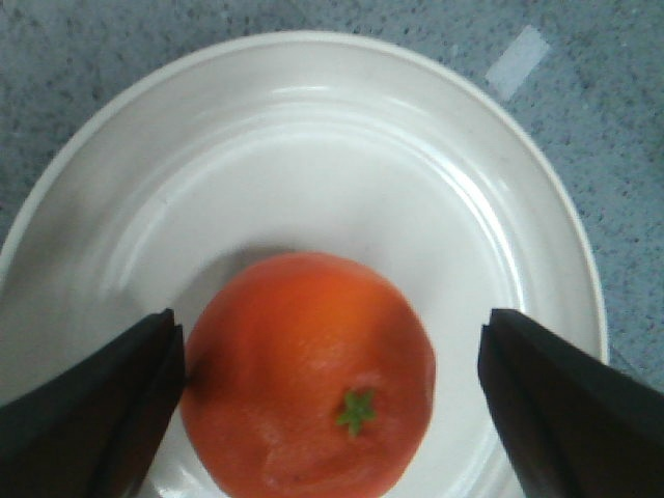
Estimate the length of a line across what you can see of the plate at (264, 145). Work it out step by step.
True size ≈ 19.1 cm
Edge pixels: (38, 184), (604, 323)
Size in the image = √((604 - 38)² + (323 - 184)²) = 583 px
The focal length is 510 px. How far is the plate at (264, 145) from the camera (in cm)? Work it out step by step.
Depth = focal length × true size / size in the image = 510 × 19.1 / 583 = 16.7 cm
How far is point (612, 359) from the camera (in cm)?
21.8
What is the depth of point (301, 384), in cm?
11.5
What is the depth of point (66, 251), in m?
0.143
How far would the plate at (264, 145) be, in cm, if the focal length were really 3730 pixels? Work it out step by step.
Depth = focal length × true size / size in the image = 3730 × 19.1 / 583 = 122.2 cm
